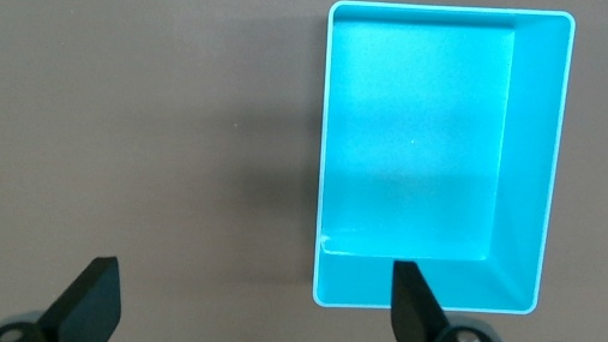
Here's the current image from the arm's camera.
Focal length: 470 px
The TCP must translate sideways to align with the turquoise bin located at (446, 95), by 201 millimetres to the right.
Along the tool axis, the turquoise bin sits beyond the tool tip by 394 millimetres.
To point right at the turquoise bin, the image-frame shift for the gripper is up.
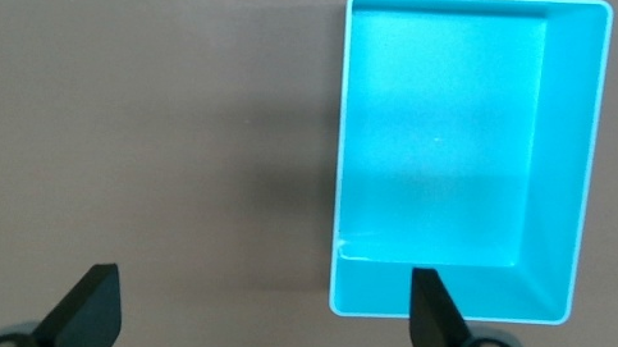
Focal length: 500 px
The TCP must translate sideways to align with the turquoise bin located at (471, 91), by 203 millimetres to the right.
Along the tool axis, the turquoise bin sits beyond the tool tip by 391 millimetres.
To point right at the turquoise bin, the image-frame shift for the gripper is up.
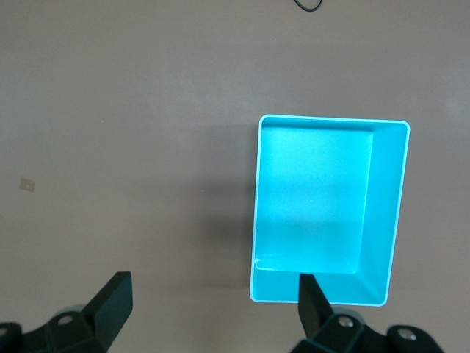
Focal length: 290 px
The TCP must translate sideways to align with the turquoise bin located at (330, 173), by 198 millimetres to the right.
Along the tool axis, the turquoise bin sits beyond the tool tip by 394 millimetres.
To point right at the turquoise bin, the image-frame shift for the gripper is up.
